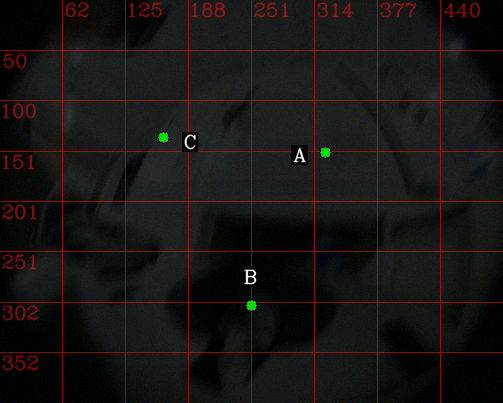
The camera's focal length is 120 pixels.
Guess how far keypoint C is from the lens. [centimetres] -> 29.8 cm
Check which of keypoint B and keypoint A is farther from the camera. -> keypoint B
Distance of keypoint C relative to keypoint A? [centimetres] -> 43.2 cm
